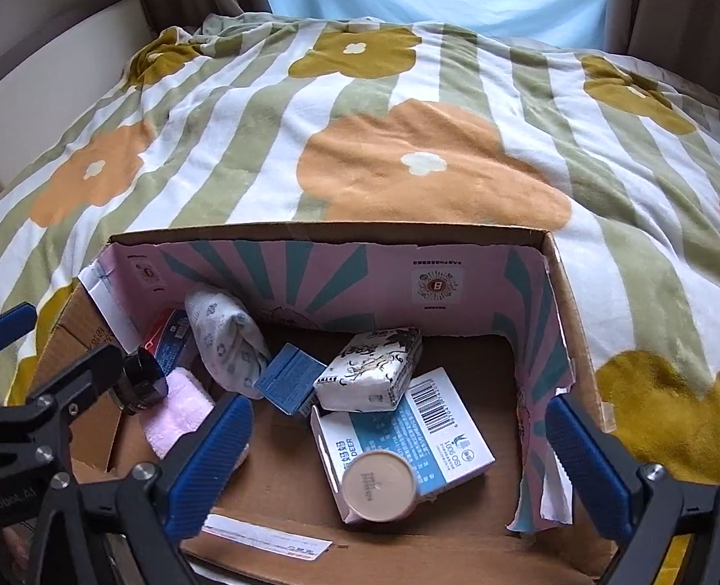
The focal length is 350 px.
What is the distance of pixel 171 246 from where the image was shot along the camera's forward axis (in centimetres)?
20.1

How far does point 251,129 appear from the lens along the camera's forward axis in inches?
15.36

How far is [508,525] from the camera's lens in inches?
6.06

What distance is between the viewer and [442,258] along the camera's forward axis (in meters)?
0.174

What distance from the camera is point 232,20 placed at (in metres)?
0.602

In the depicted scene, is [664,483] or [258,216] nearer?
[664,483]

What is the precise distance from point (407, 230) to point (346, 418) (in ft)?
0.353

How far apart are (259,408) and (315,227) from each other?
12.5 cm

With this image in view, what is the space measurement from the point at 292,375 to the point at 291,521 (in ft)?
0.299

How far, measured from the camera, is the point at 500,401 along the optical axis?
0.658 feet

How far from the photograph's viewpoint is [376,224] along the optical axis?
170 millimetres

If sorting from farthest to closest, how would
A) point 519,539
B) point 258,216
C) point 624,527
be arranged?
1. point 258,216
2. point 519,539
3. point 624,527

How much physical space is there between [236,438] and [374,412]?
0.104 meters

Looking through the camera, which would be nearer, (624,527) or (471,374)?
(624,527)

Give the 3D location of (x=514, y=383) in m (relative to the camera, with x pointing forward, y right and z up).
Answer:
(0.205, 0.100, -0.060)

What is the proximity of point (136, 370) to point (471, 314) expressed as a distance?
20.3cm

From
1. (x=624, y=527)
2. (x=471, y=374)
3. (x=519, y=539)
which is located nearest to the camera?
(x=624, y=527)

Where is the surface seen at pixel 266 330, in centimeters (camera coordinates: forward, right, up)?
(24.4, -6.8, -2.7)

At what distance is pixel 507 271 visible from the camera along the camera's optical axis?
0.570 ft

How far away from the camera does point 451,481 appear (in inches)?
6.10

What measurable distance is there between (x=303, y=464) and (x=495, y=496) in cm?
11.7

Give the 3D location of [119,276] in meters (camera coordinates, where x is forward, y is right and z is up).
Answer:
(0.224, -0.188, 0.012)

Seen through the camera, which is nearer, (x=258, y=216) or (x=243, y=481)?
(x=243, y=481)
